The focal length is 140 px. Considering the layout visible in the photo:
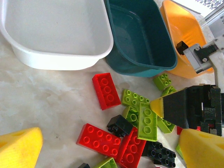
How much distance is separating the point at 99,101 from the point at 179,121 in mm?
135

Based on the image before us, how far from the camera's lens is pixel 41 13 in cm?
27.4

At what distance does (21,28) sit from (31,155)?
0.24 metres

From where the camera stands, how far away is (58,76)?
241mm

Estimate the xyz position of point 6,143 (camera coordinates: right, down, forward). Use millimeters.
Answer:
(-52, 30, 69)

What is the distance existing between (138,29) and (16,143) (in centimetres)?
40.2

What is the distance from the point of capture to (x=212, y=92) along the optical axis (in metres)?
0.17

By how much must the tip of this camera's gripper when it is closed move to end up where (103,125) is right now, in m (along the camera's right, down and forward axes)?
(-0.011, 0.037, 0.148)

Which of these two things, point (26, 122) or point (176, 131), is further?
point (176, 131)

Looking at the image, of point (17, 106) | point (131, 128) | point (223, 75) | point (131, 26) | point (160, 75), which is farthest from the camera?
point (131, 26)

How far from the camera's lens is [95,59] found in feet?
0.74

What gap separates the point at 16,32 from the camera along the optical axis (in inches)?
9.21

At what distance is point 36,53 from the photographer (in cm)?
17.2

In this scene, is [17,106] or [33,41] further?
[33,41]

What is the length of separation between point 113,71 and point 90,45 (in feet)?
0.24

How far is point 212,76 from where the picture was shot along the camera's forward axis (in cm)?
49.3

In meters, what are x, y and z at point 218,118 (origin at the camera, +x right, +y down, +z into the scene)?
(0.130, 0.040, 0.162)

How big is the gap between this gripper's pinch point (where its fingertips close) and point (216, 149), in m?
0.06

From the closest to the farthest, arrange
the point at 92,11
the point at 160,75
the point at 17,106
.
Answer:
the point at 17,106
the point at 92,11
the point at 160,75

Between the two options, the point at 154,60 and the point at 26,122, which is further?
the point at 154,60

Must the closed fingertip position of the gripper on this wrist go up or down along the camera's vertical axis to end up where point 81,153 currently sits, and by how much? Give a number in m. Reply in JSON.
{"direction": "down", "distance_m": 0.070}

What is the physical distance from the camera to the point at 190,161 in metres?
0.08

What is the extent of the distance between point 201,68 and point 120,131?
156 millimetres

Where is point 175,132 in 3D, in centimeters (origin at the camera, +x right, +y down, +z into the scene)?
(15.0, 10.8, 30.9)

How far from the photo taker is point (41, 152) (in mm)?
187

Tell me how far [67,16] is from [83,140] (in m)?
0.26

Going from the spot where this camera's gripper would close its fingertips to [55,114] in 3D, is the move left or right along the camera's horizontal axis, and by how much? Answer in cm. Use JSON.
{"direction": "left", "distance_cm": 8.6}
